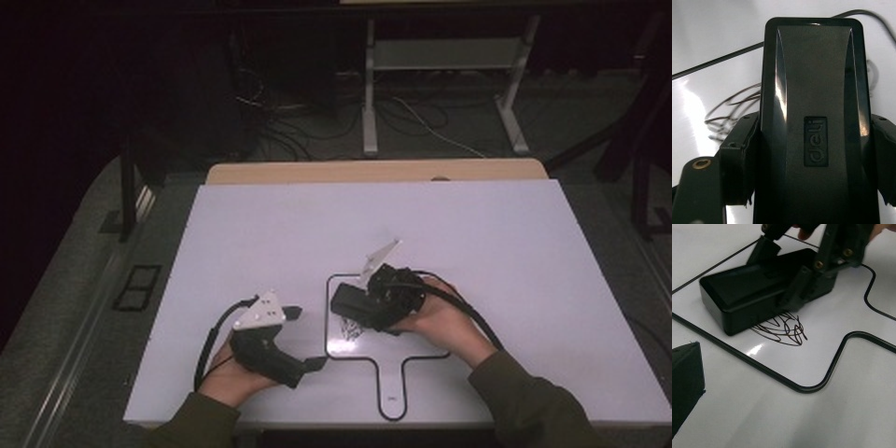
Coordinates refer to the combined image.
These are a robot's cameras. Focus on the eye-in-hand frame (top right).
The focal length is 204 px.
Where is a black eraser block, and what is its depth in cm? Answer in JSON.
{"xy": [813, 126], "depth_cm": 7.9}
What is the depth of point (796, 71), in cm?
8.6
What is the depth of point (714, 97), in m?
0.12
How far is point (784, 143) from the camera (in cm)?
7.7
